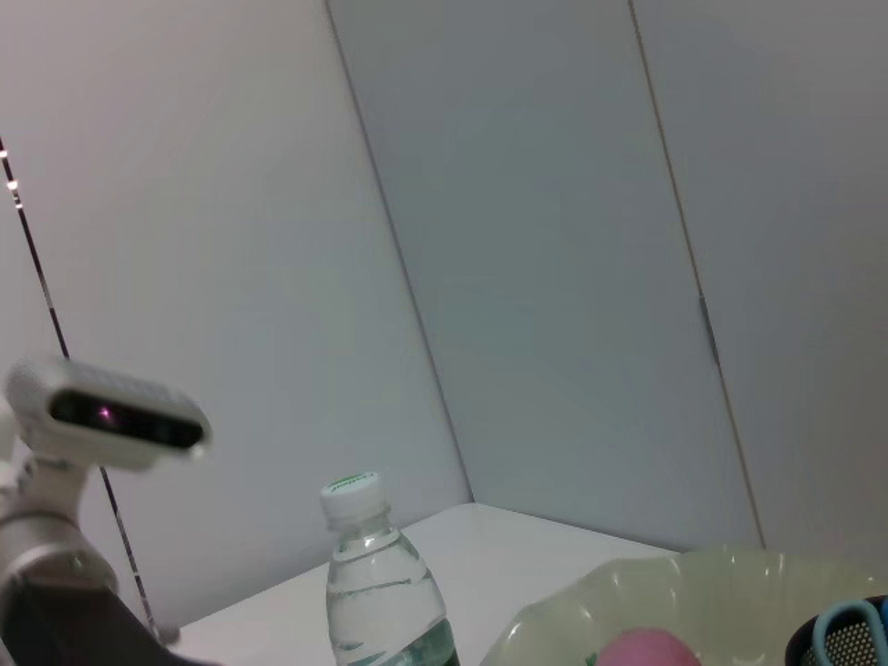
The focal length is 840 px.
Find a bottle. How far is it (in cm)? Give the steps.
Location: (386, 616)
Edge pixels: (328, 588), (424, 566)
Apparent size = √((424 - 328)² + (588 - 566)²) = 98 px
True size ≈ 4.9 cm
Distance from the camera = focal length × true size / apparent size = 840 × 4.9 / 98 = 42.0 cm
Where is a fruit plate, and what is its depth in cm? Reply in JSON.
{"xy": [736, 604], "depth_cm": 50.5}
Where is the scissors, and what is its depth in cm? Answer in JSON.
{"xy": [827, 620], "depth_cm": 32.0}
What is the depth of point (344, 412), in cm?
90.5
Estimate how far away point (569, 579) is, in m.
0.681
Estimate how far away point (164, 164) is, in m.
0.840
